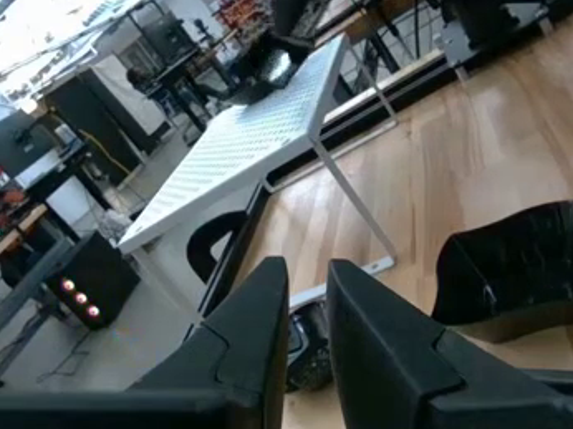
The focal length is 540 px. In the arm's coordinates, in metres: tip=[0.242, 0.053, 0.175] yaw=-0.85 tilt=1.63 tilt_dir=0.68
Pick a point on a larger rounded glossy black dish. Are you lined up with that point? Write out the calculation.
Larger rounded glossy black dish: at (514, 264)
Going straight down, the gripper lands: below the image
Gap right in the image: about 0.069 m
Gap up in the image: about 0.221 m
Image right, in the arm's axes = (cos(yaw), sin(yaw)) = (cos(-0.85), sin(-0.85)) = (0.660, -0.751)
Image up, in the arm's axes = (-sin(yaw), cos(yaw)) = (0.751, 0.660)
Move = gap right * image right + gap up * image up = 0.069 * (0.660, -0.751) + 0.221 * (0.751, 0.660) = (0.212, 0.094) m
Target = tip + move = (0.242, 0.053) + (0.212, 0.094) = (0.454, 0.147) m
Distance to move = sqrt(0.212^2 + 0.094^2) = 0.232 m
Lined up (within 0.02 m)? 0.232 >= 0.02, so no
